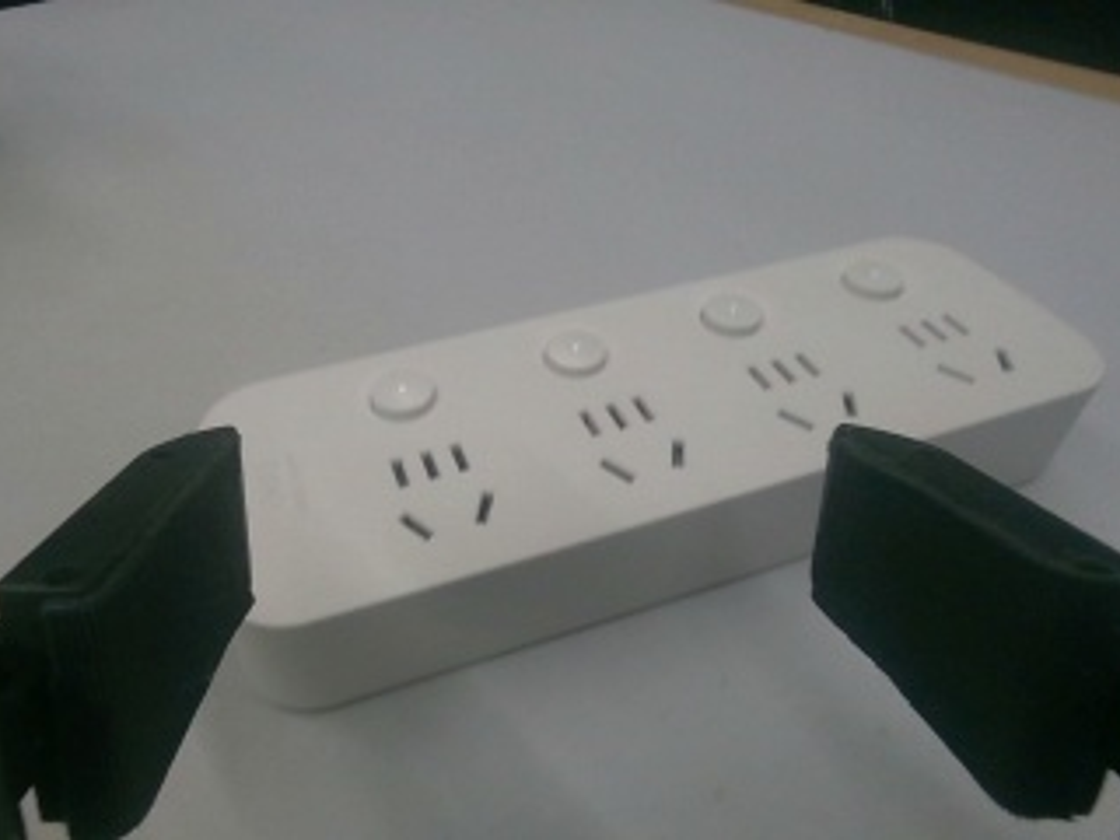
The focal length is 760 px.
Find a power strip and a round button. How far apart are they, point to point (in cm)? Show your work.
Power strip: pixel (526, 477), depth ≈ 15.4 cm
Round button: pixel (579, 355), depth ≈ 17.8 cm
Offset in the image plane ≈ 3.1 cm
Depth offset = 17.8 - 15.4 = 2.4 cm
Straight-line distance = sqrt(offset in the image plane^2 + depth offset^2) = sqrt(3.1^2 + 2.4^2) = 3.9 cm
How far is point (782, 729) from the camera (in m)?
0.145
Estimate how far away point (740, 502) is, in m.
0.150
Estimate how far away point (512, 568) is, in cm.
14.0
